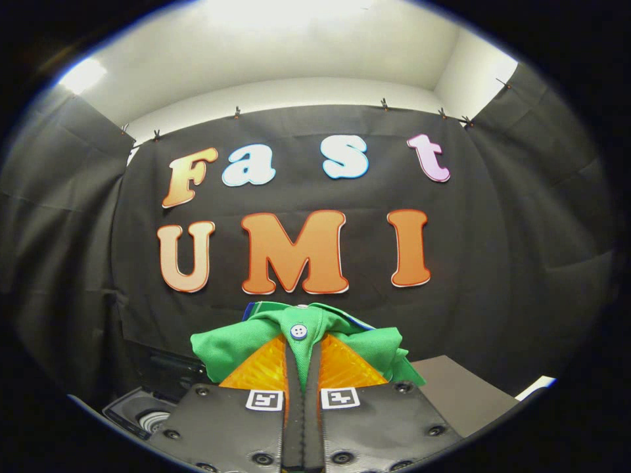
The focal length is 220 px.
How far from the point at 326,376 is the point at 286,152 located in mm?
1160

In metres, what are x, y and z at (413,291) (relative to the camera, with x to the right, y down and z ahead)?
(0.426, 0.266, 0.839)

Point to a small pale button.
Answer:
(298, 331)

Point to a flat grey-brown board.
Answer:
(464, 391)

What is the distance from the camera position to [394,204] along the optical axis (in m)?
0.95

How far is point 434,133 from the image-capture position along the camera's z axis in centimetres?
112.0

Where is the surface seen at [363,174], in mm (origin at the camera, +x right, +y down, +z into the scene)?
(240, -351, 1005)

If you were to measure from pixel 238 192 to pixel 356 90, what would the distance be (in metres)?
1.48

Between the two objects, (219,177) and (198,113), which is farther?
(198,113)

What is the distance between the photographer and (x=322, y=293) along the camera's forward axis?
844 mm

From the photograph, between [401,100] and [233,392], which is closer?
[233,392]

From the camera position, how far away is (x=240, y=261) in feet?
2.92

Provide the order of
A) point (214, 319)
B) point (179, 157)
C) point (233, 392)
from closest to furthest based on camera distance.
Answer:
1. point (233, 392)
2. point (214, 319)
3. point (179, 157)

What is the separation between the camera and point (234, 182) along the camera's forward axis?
1.03 metres

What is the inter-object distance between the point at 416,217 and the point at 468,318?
0.64m

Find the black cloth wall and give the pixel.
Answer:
(468,276)

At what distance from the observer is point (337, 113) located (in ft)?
3.84

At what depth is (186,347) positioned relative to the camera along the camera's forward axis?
2.502ft

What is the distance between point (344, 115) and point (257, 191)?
2.631 feet

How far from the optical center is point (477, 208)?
92.4 cm
